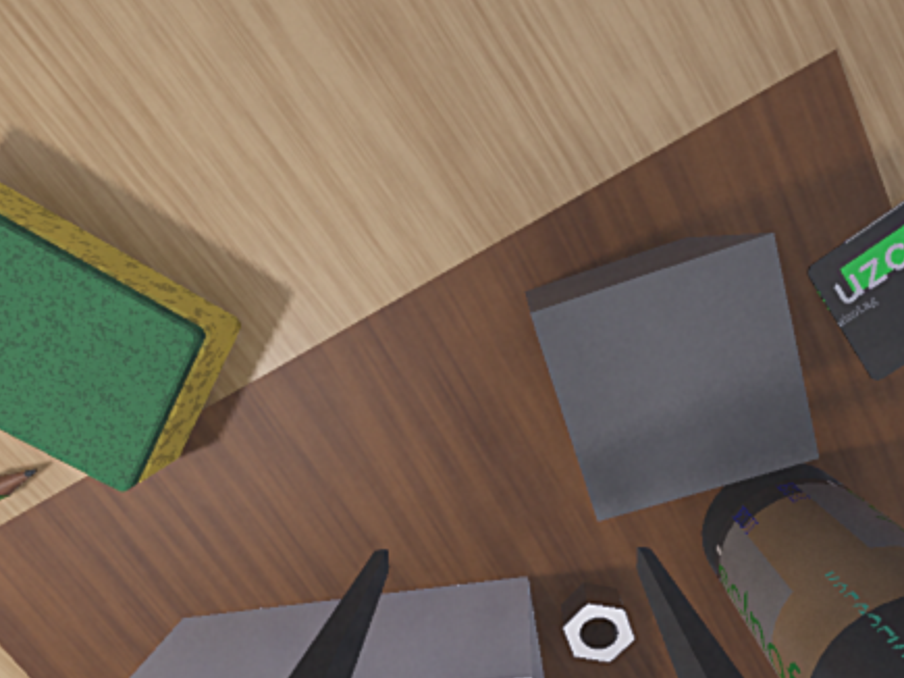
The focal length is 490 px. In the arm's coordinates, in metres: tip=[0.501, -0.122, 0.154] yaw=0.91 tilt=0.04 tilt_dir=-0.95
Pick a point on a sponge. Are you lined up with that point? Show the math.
Sponge: pixel (86, 342)
Going straight down, the gripper lands at: (512, 455)
Offset right in the image ≈ -0.139 m
Offset up in the image ≈ 0.054 m
Image right, in the arm's axes = (cos(yaw), sin(yaw)) = (cos(0.91), sin(0.91)) = (0.614, 0.790)
Image up, in the arm's axes = (-sin(yaw), cos(yaw)) = (-0.790, 0.614)
Move = offset right × image right + offset up × image up = -0.139 × (0.614, 0.790) + 0.054 × (-0.790, 0.614) = (-0.128, -0.077) m
Goal = tip + move = (0.501, -0.122) + (-0.128, -0.077) = (0.373, -0.199) m
Length of the move = √((-0.128)² + (-0.077)²) = 0.149 m
Lined up (within 0.02 m)? 0.149 ≥ 0.02, so no
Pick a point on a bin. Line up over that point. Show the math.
Bin: pixel (391, 664)
Going straight down, the gripper lands at: (512, 455)
Offset right in the image ≈ -0.044 m
Offset up in the image ≈ -0.064 m
Image right, in the arm's axes = (cos(yaw), sin(yaw)) = (cos(0.91), sin(0.91)) = (0.614, 0.790)
Image up, in the arm's axes = (-sin(yaw), cos(yaw)) = (-0.790, 0.614)
Move = offset right × image right + offset up × image up = -0.044 × (0.614, 0.790) + (-0.064) × (-0.790, 0.614) = (0.024, -0.074) m
Goal = tip + move = (0.501, -0.122) + (0.024, -0.074) = (0.525, -0.196) m
Length of the move = √(0.024² + (-0.074)²) = 0.078 m
Lined up before the move (within 0.02 m)? 0.078 ≥ 0.02, so no
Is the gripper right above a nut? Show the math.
Nut: pixel (595, 635)
Going straight down, the gripper lands at: (512, 455)
Offset right in the image ≈ 0.035 m
Offset up in the image ≈ -0.081 m
Image right, in the arm's axes = (cos(yaw), sin(yaw)) = (cos(0.91), sin(0.91)) = (0.614, 0.790)
Image up, in the arm's axes = (-sin(yaw), cos(yaw)) = (-0.790, 0.614)
Move = offset right × image right + offset up × image up = 0.035 × (0.614, 0.790) + (-0.081) × (-0.790, 0.614) = (0.085, -0.022) m
Goal = tip + move = (0.501, -0.122) + (0.085, -0.022) = (0.586, -0.144) m
Length of the move = √(0.085² + (-0.022)²) = 0.088 m
Lined up (within 0.02 m)? 0.088 ≥ 0.02, so no
